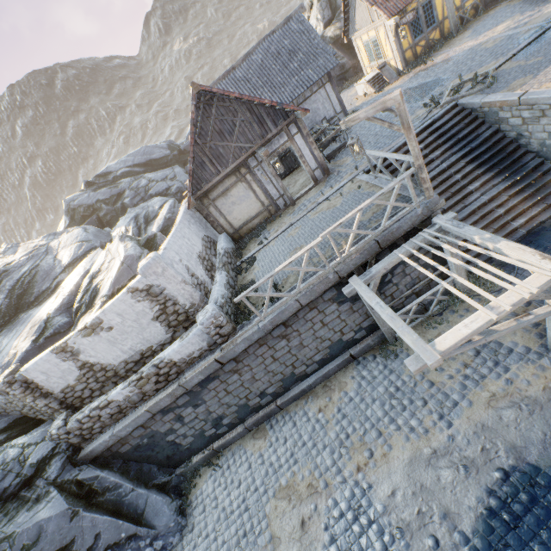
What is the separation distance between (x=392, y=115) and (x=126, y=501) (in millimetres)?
18926

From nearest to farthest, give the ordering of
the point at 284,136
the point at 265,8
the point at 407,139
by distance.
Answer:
1. the point at 407,139
2. the point at 284,136
3. the point at 265,8

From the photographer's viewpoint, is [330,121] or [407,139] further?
[330,121]

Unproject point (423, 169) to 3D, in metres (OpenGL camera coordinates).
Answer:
(3.89, 2.80, -7.25)

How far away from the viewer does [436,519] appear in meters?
5.89

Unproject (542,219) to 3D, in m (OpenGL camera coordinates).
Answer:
(8.60, 1.79, -8.87)

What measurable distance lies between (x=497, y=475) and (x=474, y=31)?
20453mm

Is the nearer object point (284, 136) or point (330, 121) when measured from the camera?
point (284, 136)

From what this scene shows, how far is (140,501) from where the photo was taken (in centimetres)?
890

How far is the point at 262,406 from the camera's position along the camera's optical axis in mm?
9812

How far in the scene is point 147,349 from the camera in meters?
9.33

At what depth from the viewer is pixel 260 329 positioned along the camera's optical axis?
8.40 metres

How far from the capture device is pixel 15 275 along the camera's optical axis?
1777 cm

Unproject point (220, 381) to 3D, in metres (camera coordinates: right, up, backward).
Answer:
(-1.82, -3.54, -9.18)

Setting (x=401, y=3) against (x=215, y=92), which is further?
(x=401, y=3)

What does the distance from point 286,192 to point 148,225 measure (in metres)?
12.8

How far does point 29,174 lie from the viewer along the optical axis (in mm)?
76500

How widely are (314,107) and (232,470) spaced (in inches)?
723

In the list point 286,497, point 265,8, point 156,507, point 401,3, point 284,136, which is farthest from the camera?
point 265,8

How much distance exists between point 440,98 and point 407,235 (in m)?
7.85

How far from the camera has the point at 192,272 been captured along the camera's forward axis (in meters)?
9.45

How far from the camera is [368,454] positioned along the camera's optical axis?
7406mm

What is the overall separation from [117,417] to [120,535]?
10.8 ft
